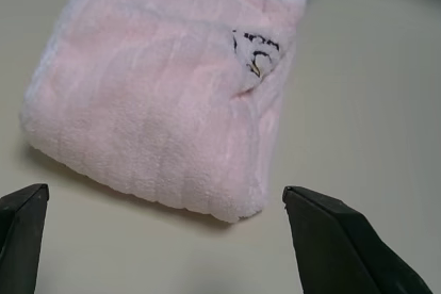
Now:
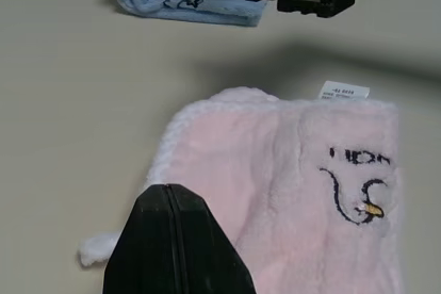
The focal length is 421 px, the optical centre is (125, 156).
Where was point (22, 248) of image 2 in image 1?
out of view
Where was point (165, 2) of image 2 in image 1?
out of view
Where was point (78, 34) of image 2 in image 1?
out of view
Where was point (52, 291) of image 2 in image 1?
out of view
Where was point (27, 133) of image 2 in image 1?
out of view
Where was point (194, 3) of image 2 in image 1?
out of view
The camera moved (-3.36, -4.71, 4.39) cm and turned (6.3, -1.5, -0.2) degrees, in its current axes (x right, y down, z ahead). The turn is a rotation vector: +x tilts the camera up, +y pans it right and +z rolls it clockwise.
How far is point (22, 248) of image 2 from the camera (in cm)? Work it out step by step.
Match in image 1: out of view, so can't triangulate
Depth by eye ≈ 21.6 cm
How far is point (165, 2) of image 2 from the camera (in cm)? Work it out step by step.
Match in image 1: out of view, so can't triangulate
Depth by eye ≈ 43.9 cm
